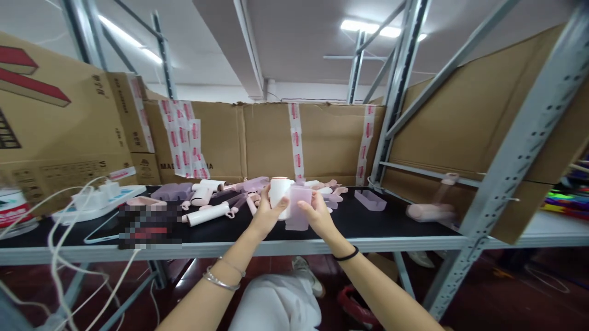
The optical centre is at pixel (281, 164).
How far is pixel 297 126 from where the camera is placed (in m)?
0.624

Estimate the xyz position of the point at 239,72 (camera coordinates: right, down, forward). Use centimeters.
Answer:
(-50.3, -146.2, 174.5)

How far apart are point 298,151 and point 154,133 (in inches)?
23.97

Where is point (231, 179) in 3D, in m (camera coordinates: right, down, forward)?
(-0.233, 0.093, 0.675)

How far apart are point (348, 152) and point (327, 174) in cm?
17.0

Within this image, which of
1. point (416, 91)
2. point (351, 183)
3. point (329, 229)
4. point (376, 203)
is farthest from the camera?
point (351, 183)

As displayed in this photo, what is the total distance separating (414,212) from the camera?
0.428 metres

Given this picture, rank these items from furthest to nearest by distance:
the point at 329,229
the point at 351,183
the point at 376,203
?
the point at 351,183 > the point at 376,203 > the point at 329,229

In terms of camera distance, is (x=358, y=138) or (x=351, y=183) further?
(x=351, y=183)

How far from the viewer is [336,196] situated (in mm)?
497

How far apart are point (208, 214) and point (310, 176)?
47.1 cm

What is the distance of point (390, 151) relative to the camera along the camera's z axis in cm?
65.6

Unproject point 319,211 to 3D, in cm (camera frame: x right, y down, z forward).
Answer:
(7.2, 12.0, 27.9)

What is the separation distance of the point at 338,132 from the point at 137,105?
2.657ft

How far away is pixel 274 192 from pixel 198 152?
1.651 ft

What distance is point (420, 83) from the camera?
53.2 centimetres

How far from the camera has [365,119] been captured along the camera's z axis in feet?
2.079

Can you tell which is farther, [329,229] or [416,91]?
[416,91]

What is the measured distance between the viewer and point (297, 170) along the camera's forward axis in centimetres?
68.2

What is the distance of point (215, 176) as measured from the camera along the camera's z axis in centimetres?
66.9

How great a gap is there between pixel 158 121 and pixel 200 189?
399mm

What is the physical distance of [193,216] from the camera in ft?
1.198
